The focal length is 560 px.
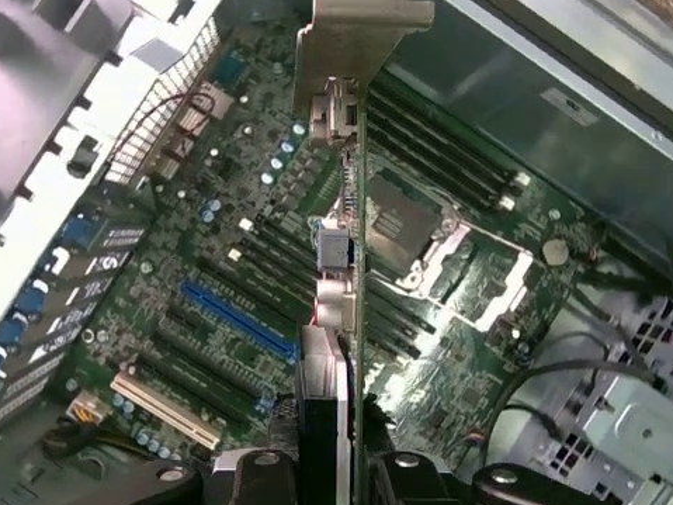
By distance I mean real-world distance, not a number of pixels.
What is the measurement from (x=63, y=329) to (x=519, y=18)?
1.015 ft

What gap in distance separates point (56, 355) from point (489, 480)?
336 millimetres

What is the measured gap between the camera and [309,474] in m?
0.126

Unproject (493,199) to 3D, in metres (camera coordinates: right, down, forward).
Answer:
(0.113, -0.039, 0.408)

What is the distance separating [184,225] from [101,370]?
0.397 feet

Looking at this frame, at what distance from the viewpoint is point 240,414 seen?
399 mm

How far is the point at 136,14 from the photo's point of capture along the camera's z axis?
400 millimetres

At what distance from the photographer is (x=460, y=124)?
0.409 m

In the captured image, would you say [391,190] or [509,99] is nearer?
[509,99]

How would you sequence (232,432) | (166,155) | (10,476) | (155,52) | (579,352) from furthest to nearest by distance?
(579,352)
(232,432)
(166,155)
(10,476)
(155,52)

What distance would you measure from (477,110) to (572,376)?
21.5 centimetres

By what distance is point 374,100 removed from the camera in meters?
0.398

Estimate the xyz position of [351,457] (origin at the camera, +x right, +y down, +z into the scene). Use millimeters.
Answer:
(3, 47, 127)

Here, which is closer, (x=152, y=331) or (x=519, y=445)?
(x=152, y=331)

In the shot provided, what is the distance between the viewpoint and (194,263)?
15.45 inches

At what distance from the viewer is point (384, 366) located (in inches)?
16.13

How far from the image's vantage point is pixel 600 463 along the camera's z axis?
1.273 ft

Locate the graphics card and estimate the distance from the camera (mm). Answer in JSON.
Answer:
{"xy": [336, 327], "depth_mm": 147}
